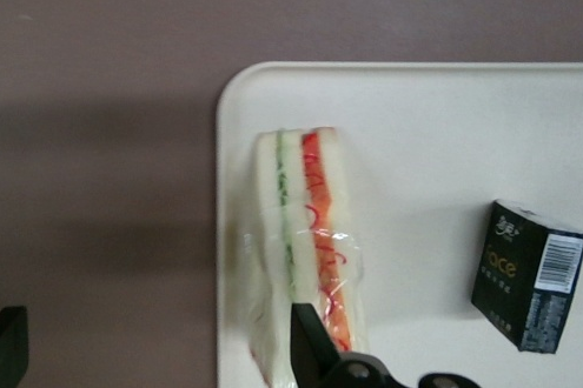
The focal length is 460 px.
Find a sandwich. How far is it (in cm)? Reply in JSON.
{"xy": [303, 242], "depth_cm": 24.9}
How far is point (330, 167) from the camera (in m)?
0.280
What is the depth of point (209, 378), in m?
0.322
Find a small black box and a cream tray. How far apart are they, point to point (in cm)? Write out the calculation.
Small black box: at (531, 274), depth: about 25.2 cm
Cream tray: at (435, 136), depth: about 29.5 cm
Difference across the image: about 8.3 cm
Depth difference = 29.5 - 25.2 = 4.3 cm
Straight-line distance = sqrt(difference across the image^2 + depth difference^2) = sqrt(8.3^2 + 4.3^2) = 9.3 cm
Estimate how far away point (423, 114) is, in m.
0.294
